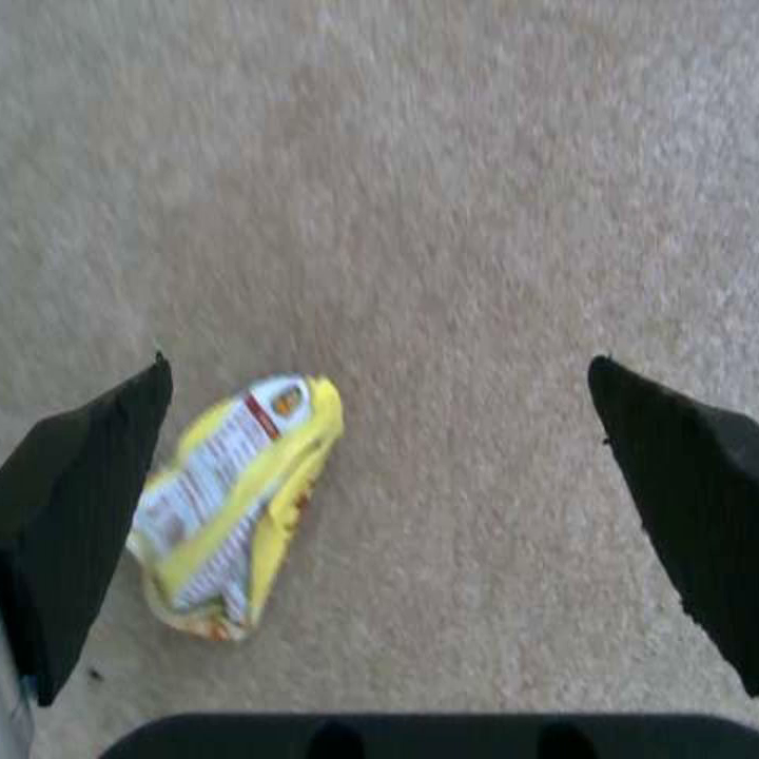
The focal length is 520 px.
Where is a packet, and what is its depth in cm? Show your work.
Position in the image: (240, 507)
Edges: (165, 466), (297, 523)
Span in pixels = √((297 − 165)² + (523 − 466)²) = 144 px
Real span ≈ 5.8 cm
Depth = focal length × real span / span in pixels = 520 × 5.8 / 144 = 20.9 cm
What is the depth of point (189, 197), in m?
0.24
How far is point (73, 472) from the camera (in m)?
0.08
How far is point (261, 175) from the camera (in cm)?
24.6
